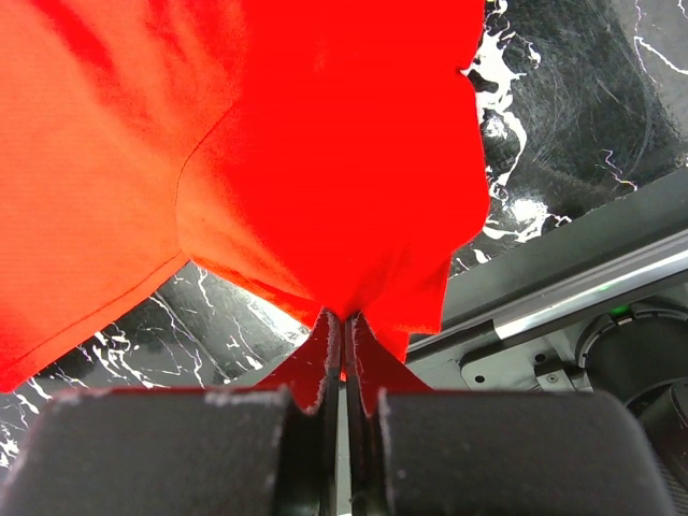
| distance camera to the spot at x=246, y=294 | 0.301 metres |
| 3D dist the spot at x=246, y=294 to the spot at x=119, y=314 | 0.106 metres |
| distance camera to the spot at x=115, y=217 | 0.283 metres |
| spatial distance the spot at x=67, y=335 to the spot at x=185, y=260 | 0.128 metres |
